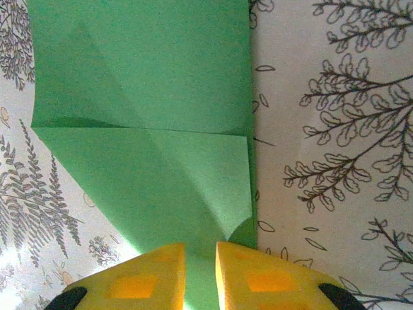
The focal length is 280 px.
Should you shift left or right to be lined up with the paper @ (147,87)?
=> Left.
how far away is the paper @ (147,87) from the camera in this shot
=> 0.091 m.
